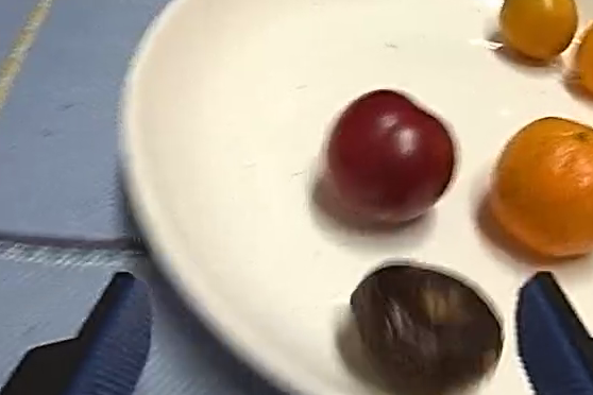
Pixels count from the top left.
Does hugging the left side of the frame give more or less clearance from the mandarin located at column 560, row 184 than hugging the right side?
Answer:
More
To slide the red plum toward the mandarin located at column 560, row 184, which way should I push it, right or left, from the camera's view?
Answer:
Right
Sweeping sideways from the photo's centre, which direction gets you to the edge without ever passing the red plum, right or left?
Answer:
Left
